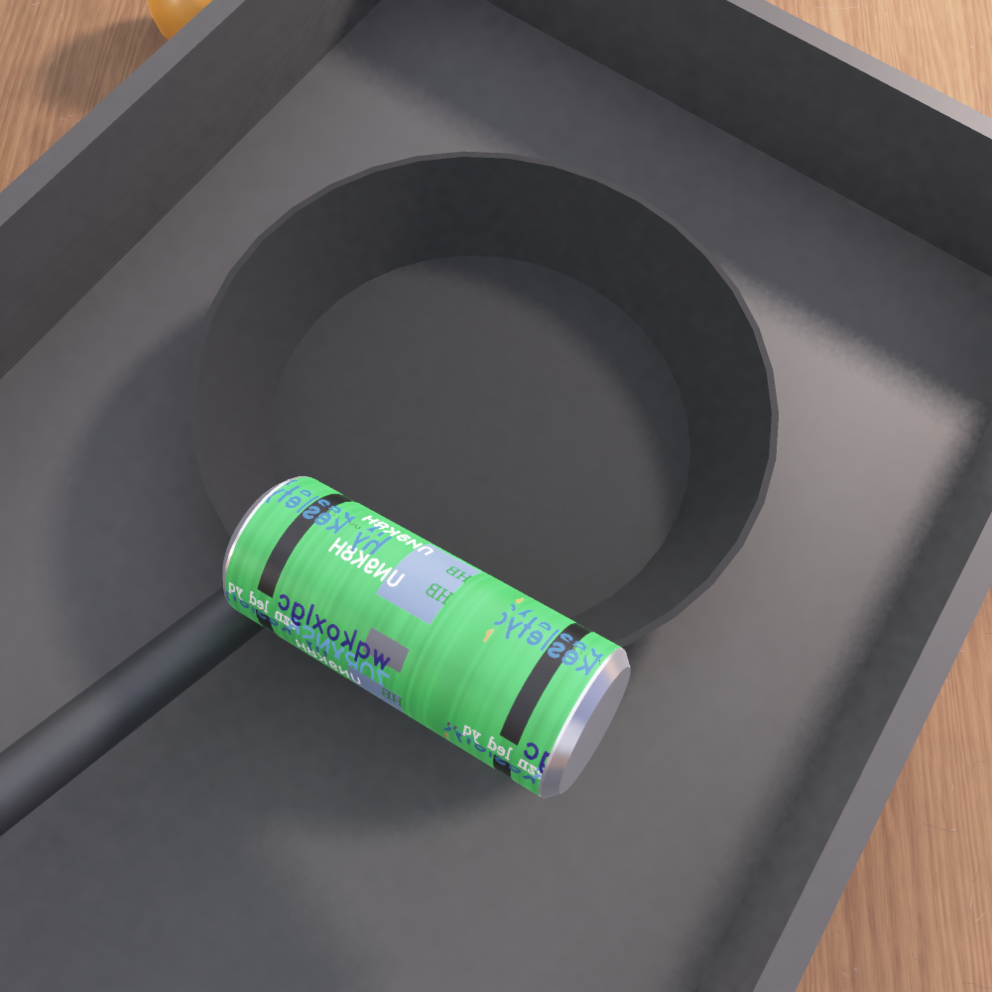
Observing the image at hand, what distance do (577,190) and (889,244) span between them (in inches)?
6.60

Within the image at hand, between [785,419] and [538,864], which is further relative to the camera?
[785,419]

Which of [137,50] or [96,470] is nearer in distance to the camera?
[96,470]

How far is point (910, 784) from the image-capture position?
444 millimetres

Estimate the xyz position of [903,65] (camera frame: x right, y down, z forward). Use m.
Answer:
(0.223, -0.236, 0.602)

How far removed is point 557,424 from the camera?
1.605ft

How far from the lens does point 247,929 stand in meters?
0.401

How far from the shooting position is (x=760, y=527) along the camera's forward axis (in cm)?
48.1

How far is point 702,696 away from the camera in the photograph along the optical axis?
0.449 metres

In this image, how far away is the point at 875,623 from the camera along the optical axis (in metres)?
0.467

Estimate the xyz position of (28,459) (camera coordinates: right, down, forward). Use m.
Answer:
(-0.199, -0.015, 0.467)

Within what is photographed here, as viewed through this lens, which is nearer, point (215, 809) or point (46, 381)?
point (215, 809)

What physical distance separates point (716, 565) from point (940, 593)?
0.272 feet

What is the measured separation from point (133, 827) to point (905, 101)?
0.449 meters

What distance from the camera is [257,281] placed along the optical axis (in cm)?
46.9

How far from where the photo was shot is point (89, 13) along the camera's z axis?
1.878 ft

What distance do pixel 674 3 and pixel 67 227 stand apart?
0.299 metres
